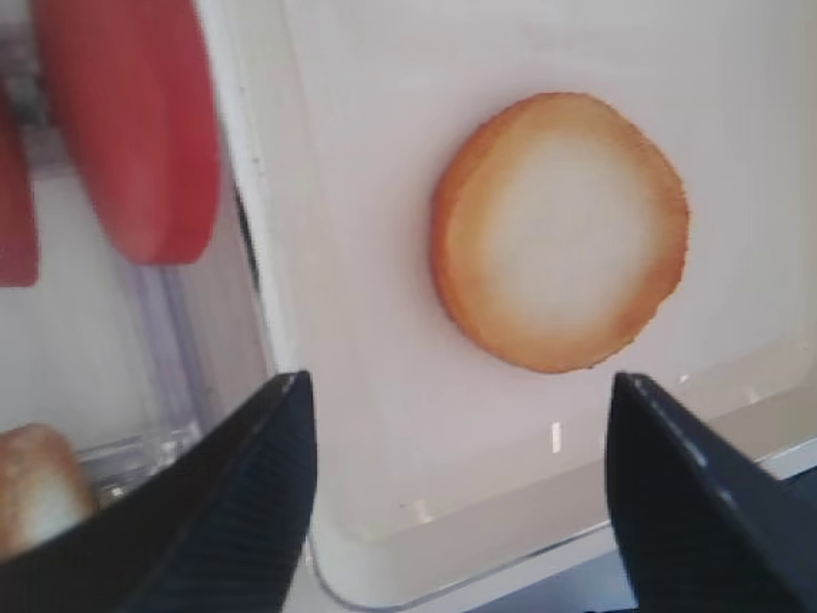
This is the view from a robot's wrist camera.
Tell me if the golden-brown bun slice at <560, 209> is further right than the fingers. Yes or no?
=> yes
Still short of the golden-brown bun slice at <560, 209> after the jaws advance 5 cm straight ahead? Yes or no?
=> yes
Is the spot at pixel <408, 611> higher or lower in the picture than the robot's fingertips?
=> lower
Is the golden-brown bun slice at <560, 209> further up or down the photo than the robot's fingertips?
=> up
